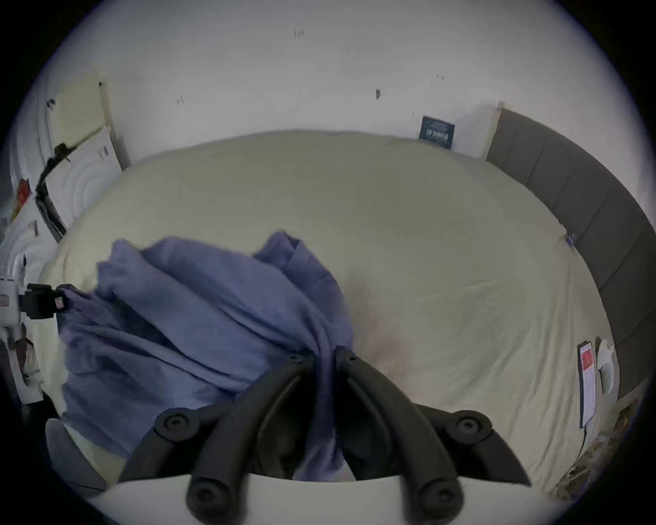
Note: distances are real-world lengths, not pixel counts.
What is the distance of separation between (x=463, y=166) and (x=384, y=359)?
0.672m

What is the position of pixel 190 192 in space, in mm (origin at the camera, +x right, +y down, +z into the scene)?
(-299, -153, 336)

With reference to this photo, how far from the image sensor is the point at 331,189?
0.325 metres

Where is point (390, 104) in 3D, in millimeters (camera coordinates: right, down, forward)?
(270, -689, 630)

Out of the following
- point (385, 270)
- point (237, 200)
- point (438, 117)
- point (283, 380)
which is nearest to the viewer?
point (283, 380)

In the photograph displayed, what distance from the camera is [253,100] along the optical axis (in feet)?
2.063

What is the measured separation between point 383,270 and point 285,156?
0.408 metres

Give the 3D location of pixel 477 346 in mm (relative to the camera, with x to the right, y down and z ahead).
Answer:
(159, 89, 155)

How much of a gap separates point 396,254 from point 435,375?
146mm

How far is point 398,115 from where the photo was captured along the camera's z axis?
2.183 ft

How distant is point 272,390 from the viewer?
6.3 cm

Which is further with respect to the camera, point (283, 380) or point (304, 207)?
point (304, 207)

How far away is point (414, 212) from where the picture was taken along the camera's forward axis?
291mm

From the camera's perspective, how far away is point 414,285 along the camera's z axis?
0.203 meters

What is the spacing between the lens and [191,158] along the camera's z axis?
0.541 metres

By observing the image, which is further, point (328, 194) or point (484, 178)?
point (484, 178)

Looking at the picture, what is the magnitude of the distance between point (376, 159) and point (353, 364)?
49.2 cm

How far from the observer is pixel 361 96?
2.029ft

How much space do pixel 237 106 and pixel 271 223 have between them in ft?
2.761

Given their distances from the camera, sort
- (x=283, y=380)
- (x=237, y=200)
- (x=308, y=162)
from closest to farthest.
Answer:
1. (x=283, y=380)
2. (x=237, y=200)
3. (x=308, y=162)

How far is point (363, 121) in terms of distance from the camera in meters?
0.705

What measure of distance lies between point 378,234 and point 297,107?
2.606 ft

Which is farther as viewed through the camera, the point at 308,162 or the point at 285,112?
the point at 285,112
